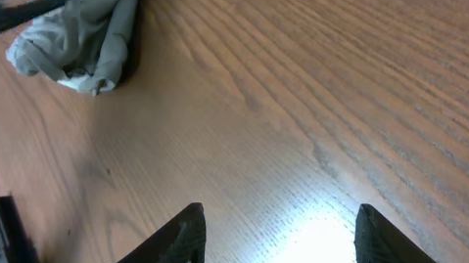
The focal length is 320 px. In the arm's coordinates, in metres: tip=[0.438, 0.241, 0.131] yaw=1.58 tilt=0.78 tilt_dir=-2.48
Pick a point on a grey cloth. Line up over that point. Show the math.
Grey cloth: at (71, 45)
Where the gripper would land: (389, 194)
Offset right in the image ≈ -0.338 m
Offset up in the image ≈ 0.155 m
Image right, in the arm's axes = (cos(yaw), sin(yaw)) = (cos(1.58), sin(1.58)) = (-0.009, 1.000)
Image up, in the arm's axes = (-sin(yaw), cos(yaw)) = (-1.000, -0.009)
Move = offset right × image right + offset up × image up = -0.338 × (-0.009, 1.000) + 0.155 × (-1.000, -0.009) = (-0.152, -0.339) m
Goal = tip + move = (0.438, 0.241) + (-0.152, -0.339) = (0.286, -0.098) m
Length of the move = √((-0.152)² + (-0.339)²) = 0.372 m
Lined up already (within 0.02 m)? 0.372 ≥ 0.02, so no
